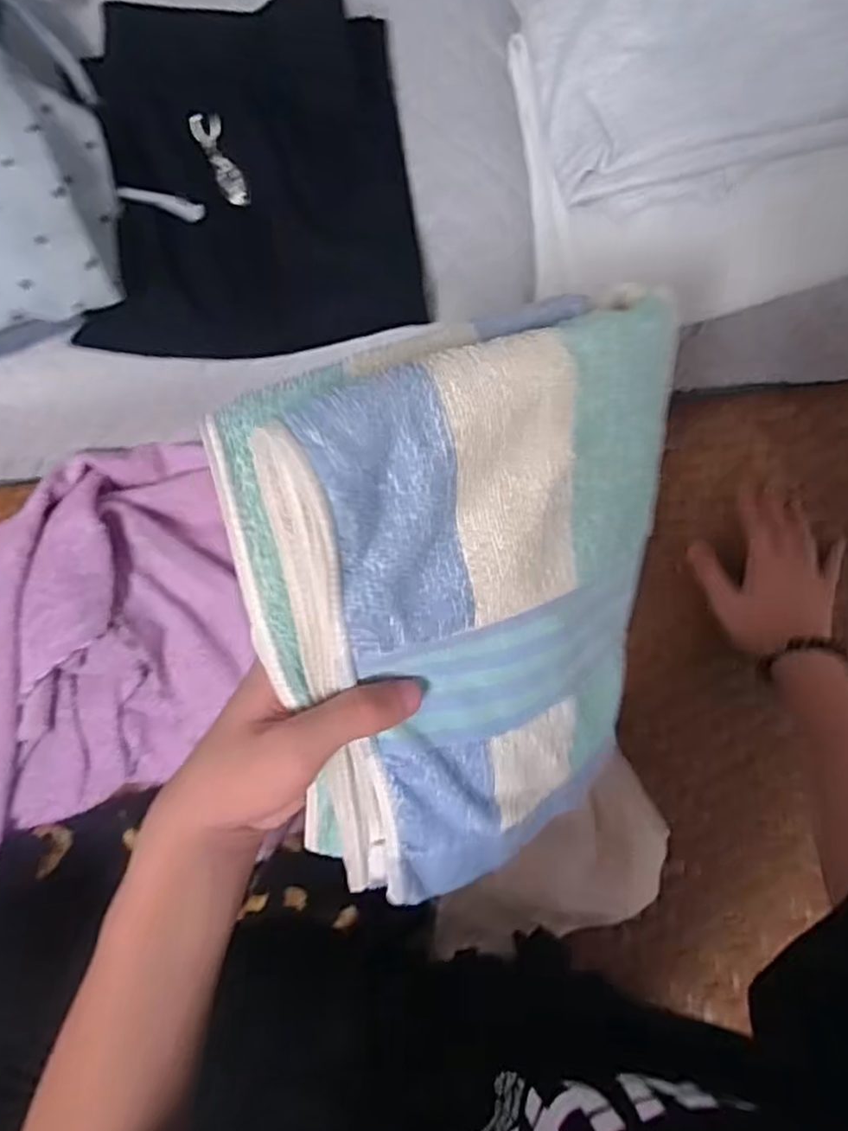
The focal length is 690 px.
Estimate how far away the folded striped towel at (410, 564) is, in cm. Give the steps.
Edges: (440, 334), (440, 899)
Actual size ≈ 23.3 cm
Size in the image = 899 - 334 = 565 px
Distance from the camera = focal length * actual size / size in the image = 690 * 23.3 / 565 = 28.5 cm
